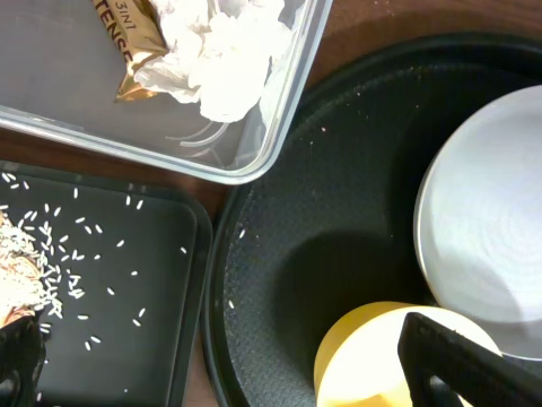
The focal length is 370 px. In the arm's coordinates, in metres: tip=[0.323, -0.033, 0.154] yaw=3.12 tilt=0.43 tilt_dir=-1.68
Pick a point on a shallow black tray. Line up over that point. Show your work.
Shallow black tray: at (320, 259)
Where the gripper would land: (213, 248)
Error right in the image ≈ 0.076 m
Error up in the image ≈ -0.008 m
Image right, in the arm's axes = (cos(yaw), sin(yaw)) = (cos(3.12), sin(3.12)) = (-1.000, 0.022)
Image up, in the arm's axes = (-sin(yaw), cos(yaw)) = (-0.022, -1.000)
Move = error right × image right + error up × image up = 0.076 × (-1.000, 0.022) + (-0.008) × (-0.022, -1.000) = (-0.076, 0.010) m
New position = tip + move = (0.323, -0.033) + (-0.076, 0.010) = (0.247, -0.023) m
Distance to move = √((-0.076)² + 0.010²) = 0.077 m
Lined up before the move (within 0.02 m)? 0.077 ≥ 0.02, so no
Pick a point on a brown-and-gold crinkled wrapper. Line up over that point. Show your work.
Brown-and-gold crinkled wrapper: at (134, 33)
Where the gripper would land: (213, 248)
Error right in the image ≈ -0.048 m
Error up in the image ≈ 0.130 m
Image right, in the arm's axes = (cos(yaw), sin(yaw)) = (cos(3.12), sin(3.12)) = (-1.000, 0.022)
Image up, in the arm's axes = (-sin(yaw), cos(yaw)) = (-0.022, -1.000)
Move = error right × image right + error up × image up = -0.048 × (-1.000, 0.022) + 0.130 × (-0.022, -1.000) = (0.045, -0.131) m
New position = tip + move = (0.323, -0.033) + (0.045, -0.131) = (0.368, -0.164) m
Distance to move = √(0.045² + (-0.131)²) = 0.139 m
Lined up before the move (within 0.02 m)? 0.139 ≥ 0.02, so no
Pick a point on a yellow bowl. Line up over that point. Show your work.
Yellow bowl: at (360, 380)
Where the gripper would land: (213, 248)
Error right in the image ≈ 0.105 m
Error up in the image ≈ -0.093 m
Image right, in the arm's axes = (cos(yaw), sin(yaw)) = (cos(3.12), sin(3.12)) = (-1.000, 0.022)
Image up, in the arm's axes = (-sin(yaw), cos(yaw)) = (-0.022, -1.000)
Move = error right × image right + error up × image up = 0.105 × (-1.000, 0.022) + (-0.093) × (-0.022, -1.000) = (-0.103, 0.095) m
New position = tip + move = (0.323, -0.033) + (-0.103, 0.095) = (0.220, 0.062) m
Distance to move = √((-0.103)² + 0.095²) = 0.140 m
Lined up before the move (within 0.02 m)? 0.140 ≥ 0.02, so no
